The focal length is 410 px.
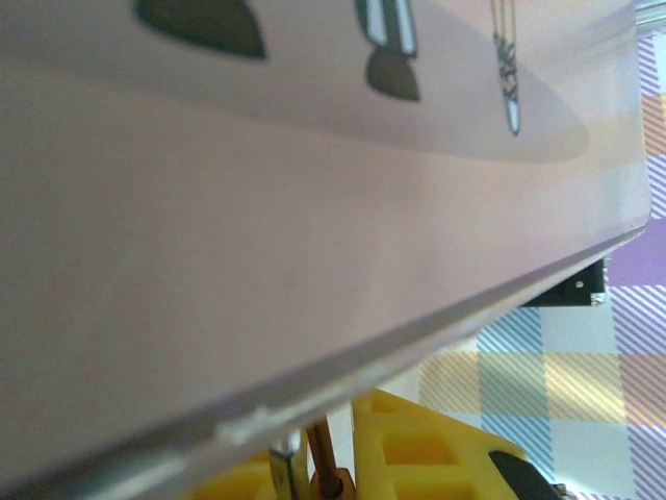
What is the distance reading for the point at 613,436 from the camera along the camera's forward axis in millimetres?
519

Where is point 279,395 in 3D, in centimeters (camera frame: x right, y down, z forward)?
(-0.8, 2.3, 6.6)

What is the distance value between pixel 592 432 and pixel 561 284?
249mm

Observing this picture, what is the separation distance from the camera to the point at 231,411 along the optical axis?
0.06 m

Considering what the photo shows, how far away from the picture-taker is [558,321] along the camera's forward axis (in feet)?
1.86

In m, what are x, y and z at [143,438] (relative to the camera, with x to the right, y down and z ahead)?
(-0.024, 0.024, 0.052)

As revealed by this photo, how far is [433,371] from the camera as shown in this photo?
0.62 m

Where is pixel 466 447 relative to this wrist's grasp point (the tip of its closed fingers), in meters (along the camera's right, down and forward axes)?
(0.021, -0.004, -0.029)

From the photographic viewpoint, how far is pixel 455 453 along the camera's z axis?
67mm

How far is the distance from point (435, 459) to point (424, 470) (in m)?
0.01

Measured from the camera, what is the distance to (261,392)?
0.209 ft

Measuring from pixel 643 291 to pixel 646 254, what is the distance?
49 mm

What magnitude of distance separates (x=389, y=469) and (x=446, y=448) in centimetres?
1.6

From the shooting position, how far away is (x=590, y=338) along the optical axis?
54.7 cm

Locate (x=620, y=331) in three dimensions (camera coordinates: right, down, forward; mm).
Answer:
(389, 106, 535)

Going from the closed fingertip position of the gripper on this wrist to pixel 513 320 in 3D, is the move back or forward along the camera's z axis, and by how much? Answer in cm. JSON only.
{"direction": "forward", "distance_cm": 49.6}

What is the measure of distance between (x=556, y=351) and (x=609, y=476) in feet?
0.53

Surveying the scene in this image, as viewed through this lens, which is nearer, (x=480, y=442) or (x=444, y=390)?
(x=480, y=442)

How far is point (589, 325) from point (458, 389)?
19.9 cm

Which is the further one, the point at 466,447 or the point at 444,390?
the point at 444,390

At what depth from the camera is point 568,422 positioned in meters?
0.54

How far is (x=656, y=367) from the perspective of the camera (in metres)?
0.51

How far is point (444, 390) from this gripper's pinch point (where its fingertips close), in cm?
57.1
